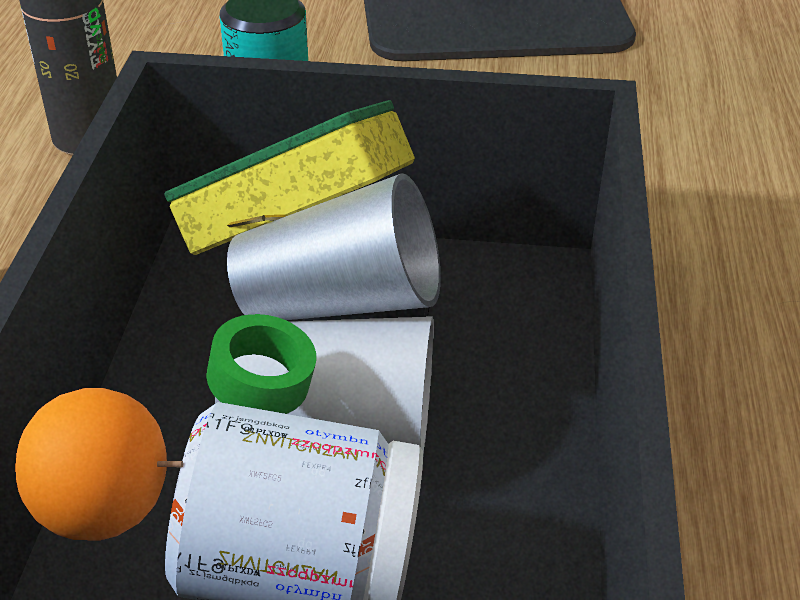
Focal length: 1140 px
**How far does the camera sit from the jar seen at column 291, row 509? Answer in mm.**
443 mm

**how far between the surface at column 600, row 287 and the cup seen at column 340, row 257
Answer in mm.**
180 mm

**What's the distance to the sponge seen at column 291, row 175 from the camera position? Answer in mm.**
577 mm

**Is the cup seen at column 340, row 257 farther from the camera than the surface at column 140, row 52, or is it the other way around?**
the surface at column 140, row 52

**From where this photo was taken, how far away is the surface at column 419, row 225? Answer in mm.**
592 mm

